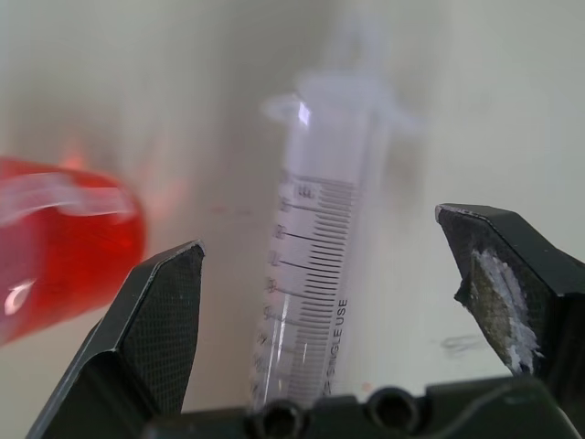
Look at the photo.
(1) Which is closer to the camera if you compare the barrel @ column 310, row 265 and the surface at column 235, row 26?
Solution: The barrel @ column 310, row 265.
(2) What distance separates the surface at column 523, row 286 from the camera, in centimeters?
Solution: 6.5cm.
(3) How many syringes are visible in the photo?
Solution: One syringe
(4) If you measured straight from the barrel @ column 310, row 265 to the surface at column 298, row 277 with a ruler, what would you get, in centimeters?
Solution: 0.5cm.
(5) What is the depth value of the surface at column 526, row 273, in centimeters?
Solution: 6.4cm.
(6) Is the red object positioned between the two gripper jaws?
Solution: No, it is not.
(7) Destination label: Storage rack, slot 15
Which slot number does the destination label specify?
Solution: Slot 15
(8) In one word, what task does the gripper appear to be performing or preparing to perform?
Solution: Grasping
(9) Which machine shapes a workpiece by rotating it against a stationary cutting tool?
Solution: A lathe
